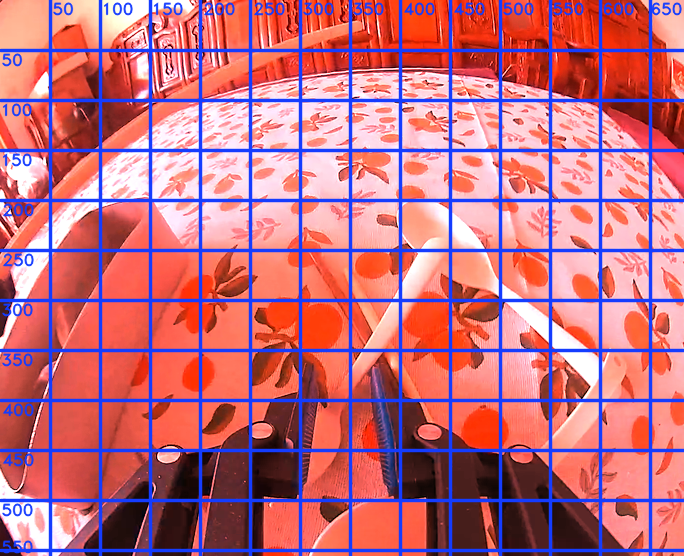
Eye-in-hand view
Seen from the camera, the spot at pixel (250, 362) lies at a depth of 14.1 centimeters.
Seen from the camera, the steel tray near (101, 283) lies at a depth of 12.1 centimeters.
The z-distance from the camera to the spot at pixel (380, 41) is 86.7 centimeters.
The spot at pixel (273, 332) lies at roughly 15.0 centimeters from the camera.
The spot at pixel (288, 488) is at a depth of 6.0 centimeters.
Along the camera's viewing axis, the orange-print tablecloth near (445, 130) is 27.1 centimeters out.
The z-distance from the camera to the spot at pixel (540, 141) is 24.8 centimeters.
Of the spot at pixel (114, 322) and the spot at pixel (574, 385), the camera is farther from the spot at pixel (114, 322).
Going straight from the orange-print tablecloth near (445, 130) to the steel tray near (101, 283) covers 31.3 centimeters.
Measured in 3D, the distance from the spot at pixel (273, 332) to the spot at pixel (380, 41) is 117.5 centimeters.
